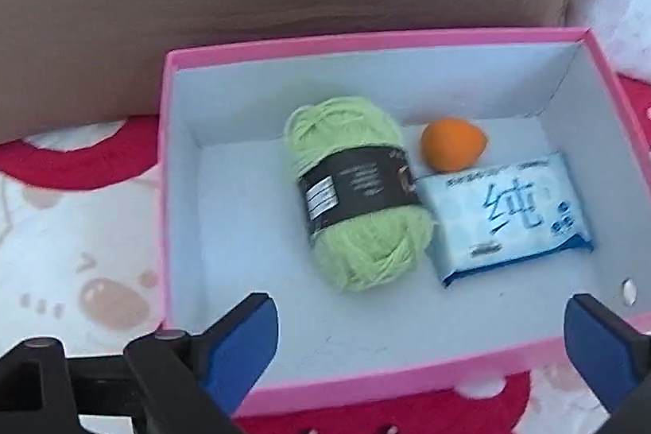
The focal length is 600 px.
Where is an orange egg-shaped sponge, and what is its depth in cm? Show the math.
Pixel: (451, 144)
Endpoints: (420, 150), (488, 139)
Span in the image = √((488 - 420)² + (150 - 139)²) = 69 px
True span ≈ 5.3 cm
Distance from the camera = focal length · true span / span in the image = 600 · 5.3 / 69 = 46.1 cm
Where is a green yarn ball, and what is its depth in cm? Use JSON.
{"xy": [358, 195], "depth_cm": 35.2}
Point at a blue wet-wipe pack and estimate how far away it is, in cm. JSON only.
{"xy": [501, 226], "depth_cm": 41.3}
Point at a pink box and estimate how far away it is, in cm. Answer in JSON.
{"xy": [641, 183], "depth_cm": 36.1}
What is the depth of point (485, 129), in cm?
47.4
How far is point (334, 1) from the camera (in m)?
0.377
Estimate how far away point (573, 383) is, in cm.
38.5
